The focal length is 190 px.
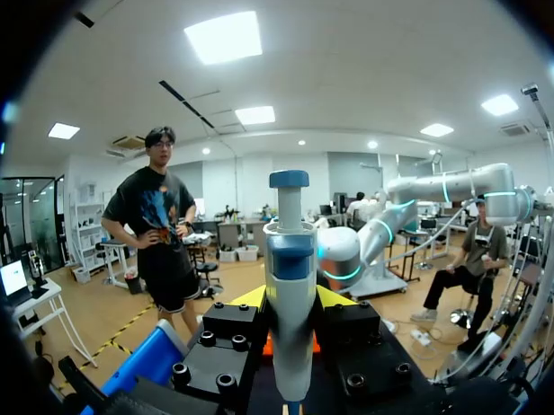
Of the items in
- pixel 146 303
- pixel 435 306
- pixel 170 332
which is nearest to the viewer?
pixel 170 332

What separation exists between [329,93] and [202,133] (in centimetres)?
252.3

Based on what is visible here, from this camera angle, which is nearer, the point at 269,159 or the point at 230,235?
the point at 230,235

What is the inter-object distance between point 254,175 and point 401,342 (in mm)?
4950

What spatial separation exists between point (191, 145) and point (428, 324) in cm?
491.6

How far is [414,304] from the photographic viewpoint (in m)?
1.514

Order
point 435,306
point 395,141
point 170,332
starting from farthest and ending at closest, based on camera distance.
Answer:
point 395,141
point 435,306
point 170,332

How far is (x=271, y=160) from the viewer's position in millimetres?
5210

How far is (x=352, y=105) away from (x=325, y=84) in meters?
0.765

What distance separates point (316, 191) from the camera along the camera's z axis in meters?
5.341

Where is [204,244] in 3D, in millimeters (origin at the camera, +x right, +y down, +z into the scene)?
(-869, 437, 2141)

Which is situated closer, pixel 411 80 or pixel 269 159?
pixel 411 80

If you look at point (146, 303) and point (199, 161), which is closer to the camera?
point (146, 303)

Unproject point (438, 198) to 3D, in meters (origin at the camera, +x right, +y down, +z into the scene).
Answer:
(0.517, -0.035, 0.454)

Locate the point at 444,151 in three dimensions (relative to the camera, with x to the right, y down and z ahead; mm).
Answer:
(4692, -1688, 3675)

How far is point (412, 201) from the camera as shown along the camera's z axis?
0.551m

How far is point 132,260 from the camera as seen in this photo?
11.379 ft

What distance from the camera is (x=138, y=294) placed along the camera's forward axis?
6.711 feet

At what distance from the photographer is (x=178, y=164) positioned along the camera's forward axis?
5440 millimetres

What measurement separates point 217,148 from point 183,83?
2.700 meters

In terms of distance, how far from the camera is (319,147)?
4835 millimetres

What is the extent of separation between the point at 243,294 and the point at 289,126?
3.092 meters

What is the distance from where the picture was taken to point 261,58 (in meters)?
1.481
